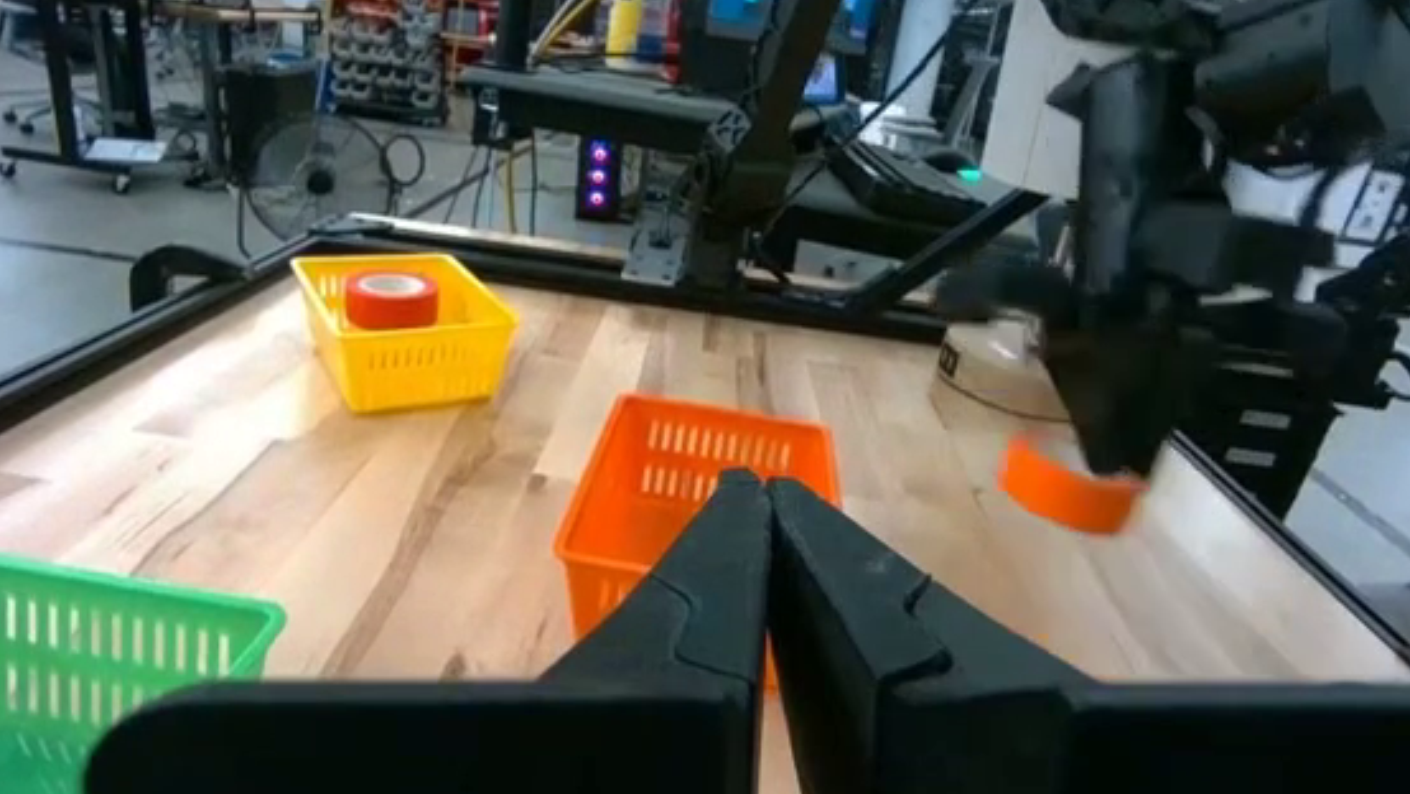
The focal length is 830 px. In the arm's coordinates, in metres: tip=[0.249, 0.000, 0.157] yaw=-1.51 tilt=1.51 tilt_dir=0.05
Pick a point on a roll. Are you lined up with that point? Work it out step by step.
Roll: at (1065, 487)
Where the gripper would land if it went straight down: below the image
Error right in the image ≈ 0.195 m
Error up in the image ≈ 0.262 m
Image right, in the arm's axes = (cos(yaw), sin(yaw)) = (cos(-1.51), sin(-1.51)) = (0.061, -0.998)
Image up, in the arm's axes = (-sin(yaw), cos(yaw)) = (0.998, 0.061)
Move = error right × image right + error up × image up = 0.195 × (0.061, -0.998) + 0.262 × (0.998, 0.061) = (0.273, -0.179) m
New position = tip + move = (0.249, 0.000) + (0.273, -0.179) = (0.522, -0.179) m
Distance to move = √(0.273² + (-0.179)²) = 0.326 m
Lined up (within 0.02 m)? 0.326 ≥ 0.02, so no
